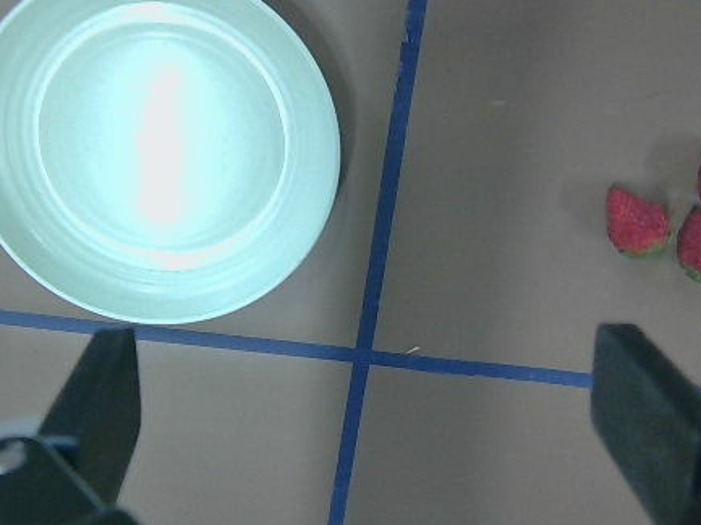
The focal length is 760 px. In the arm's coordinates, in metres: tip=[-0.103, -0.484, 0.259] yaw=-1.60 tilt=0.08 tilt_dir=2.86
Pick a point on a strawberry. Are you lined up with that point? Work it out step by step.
Strawberry: pixel (637, 221)
Going straight down, the gripper lands at: (351, 97)
Error right in the picture ≈ 0.150 m
Error up in the picture ≈ -0.062 m
Picture right, in the arm's axes = (cos(yaw), sin(yaw)) = (cos(-1.60), sin(-1.60)) = (-0.029, -1.000)
Picture up, in the arm's axes = (-sin(yaw), cos(yaw)) = (1.000, -0.029)
Move = error right · picture right + error up · picture up = 0.150 · (-0.029, -1.000) + (-0.062) · (1.000, -0.029) = (-0.066, -0.148) m
Target = tip + move = (-0.103, -0.484) + (-0.066, -0.148) = (-0.169, -0.632) m
Length of the move = √((-0.066)² + (-0.148)²) = 0.162 m
Lined up (within 0.02 m)? 0.162 ≥ 0.02, so no
